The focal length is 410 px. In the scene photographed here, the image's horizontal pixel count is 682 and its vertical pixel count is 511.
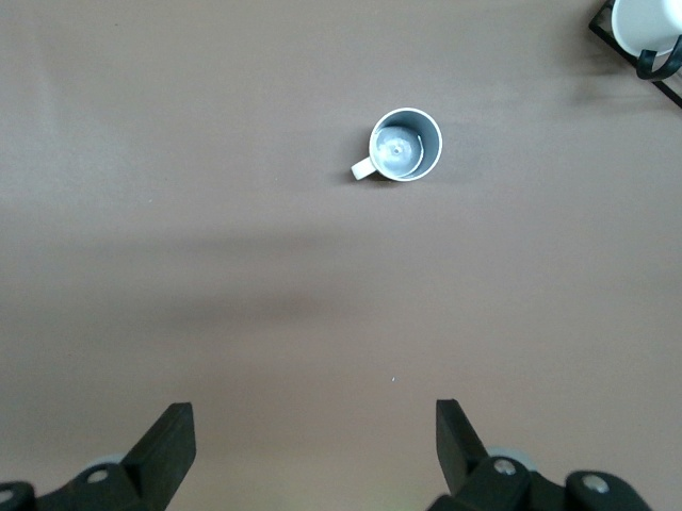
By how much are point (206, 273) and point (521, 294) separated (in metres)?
0.455

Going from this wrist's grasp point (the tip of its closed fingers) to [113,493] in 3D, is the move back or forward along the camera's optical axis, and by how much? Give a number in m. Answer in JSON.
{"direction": "back", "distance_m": 0.067}

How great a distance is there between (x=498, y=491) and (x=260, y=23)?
1.923 feet

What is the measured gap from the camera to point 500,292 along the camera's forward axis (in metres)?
0.590

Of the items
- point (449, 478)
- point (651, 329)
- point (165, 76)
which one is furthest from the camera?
point (651, 329)

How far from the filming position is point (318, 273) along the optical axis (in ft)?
1.942

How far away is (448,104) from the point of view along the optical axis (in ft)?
1.797

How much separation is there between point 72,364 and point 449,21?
2.396ft

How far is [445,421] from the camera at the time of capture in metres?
0.133

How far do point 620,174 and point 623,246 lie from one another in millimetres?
101

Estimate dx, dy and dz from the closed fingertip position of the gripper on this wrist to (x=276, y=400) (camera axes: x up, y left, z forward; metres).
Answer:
(-0.160, 0.092, 0.465)

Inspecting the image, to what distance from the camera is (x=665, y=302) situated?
0.586 metres

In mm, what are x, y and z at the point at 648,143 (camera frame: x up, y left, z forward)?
(153, -409, 548)

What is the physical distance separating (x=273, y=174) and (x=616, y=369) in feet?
1.893

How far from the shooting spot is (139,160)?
57.0cm

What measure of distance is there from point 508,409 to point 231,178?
20.94 inches

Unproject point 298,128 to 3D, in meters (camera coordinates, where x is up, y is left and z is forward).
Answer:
(0.175, 0.061, 0.558)

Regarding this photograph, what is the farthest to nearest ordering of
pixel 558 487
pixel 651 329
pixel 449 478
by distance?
pixel 651 329, pixel 449 478, pixel 558 487

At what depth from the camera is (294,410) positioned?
63.0 centimetres

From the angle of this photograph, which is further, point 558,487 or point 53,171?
point 53,171

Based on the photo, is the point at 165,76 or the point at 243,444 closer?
the point at 165,76

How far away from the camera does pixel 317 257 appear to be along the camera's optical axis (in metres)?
0.588

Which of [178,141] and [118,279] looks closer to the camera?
[178,141]

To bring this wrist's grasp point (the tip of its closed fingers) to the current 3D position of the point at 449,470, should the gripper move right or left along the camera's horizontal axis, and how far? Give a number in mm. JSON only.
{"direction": "right", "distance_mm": 45}

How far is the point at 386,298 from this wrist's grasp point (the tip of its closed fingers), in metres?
0.438

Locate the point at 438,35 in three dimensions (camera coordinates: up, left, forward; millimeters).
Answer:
(288, -123, 532)

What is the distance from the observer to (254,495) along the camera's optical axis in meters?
0.659
